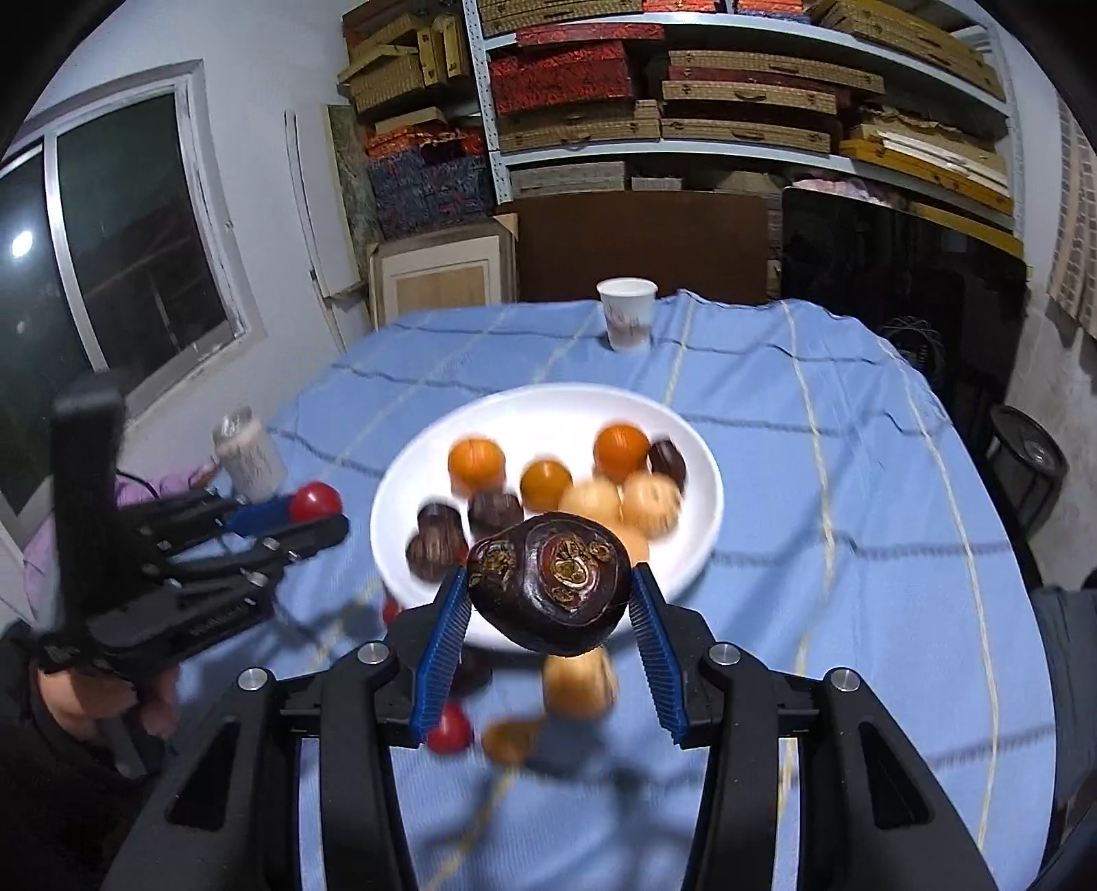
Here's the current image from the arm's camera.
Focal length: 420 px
Comparing closeness to the camera, which of these claims is a mistake: the paper cup is nearer or the pale round fruit at (653, 499) is nearer?
Answer: The paper cup is nearer.
If you crop this photo from the bottom edge upward, is the paper cup the last of the two to be cut away, compared with the pale round fruit at (653, 499)?
Answer: Yes.
